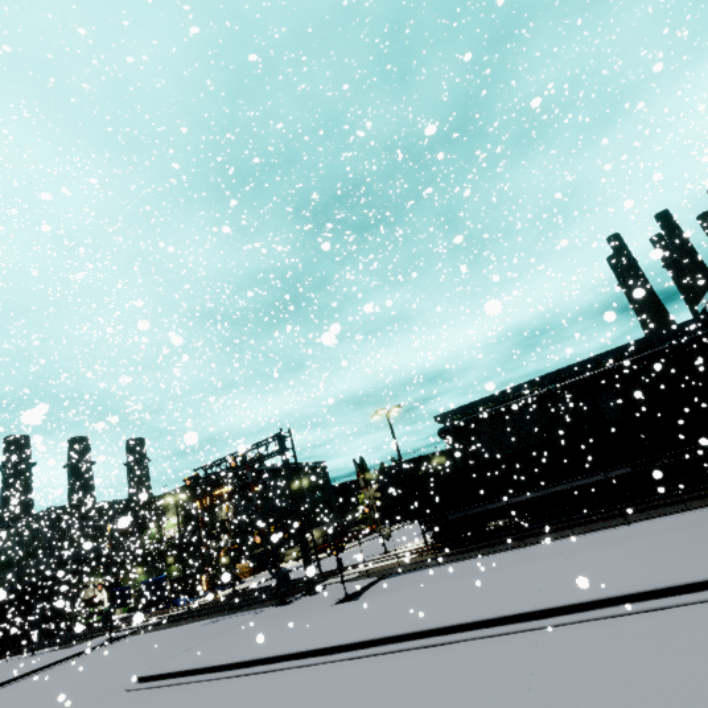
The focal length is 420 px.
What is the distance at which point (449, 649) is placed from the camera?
9224mm

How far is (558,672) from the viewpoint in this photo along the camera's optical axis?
22.3 feet

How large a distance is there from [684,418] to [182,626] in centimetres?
3092

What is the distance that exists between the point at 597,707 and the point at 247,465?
826 inches

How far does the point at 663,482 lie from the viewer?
24.9 m

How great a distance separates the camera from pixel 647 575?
943 cm

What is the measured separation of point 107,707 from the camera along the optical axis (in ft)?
41.8

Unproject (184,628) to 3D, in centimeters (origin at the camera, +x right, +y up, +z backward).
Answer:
(-1036, -1686, -2542)

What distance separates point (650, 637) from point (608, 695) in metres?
2.02

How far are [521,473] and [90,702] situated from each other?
838 inches

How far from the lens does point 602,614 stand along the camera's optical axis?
843 cm

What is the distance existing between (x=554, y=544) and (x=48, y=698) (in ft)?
69.9

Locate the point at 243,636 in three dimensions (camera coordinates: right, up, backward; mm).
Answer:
(-4275, -11011, -16111)

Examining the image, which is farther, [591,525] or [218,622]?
[218,622]

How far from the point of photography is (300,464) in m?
75.3

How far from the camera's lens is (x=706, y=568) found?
8757 millimetres

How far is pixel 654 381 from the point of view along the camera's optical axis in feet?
95.9

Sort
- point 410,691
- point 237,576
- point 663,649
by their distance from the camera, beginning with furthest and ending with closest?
1. point 237,576
2. point 410,691
3. point 663,649

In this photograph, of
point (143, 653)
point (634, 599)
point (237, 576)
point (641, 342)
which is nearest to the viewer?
point (634, 599)

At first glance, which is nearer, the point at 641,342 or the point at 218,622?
the point at 218,622

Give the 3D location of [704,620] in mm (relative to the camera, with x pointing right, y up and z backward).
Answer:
(6061, -4632, -7112)

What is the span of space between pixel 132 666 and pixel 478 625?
1673cm

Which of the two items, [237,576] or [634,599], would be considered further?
[237,576]
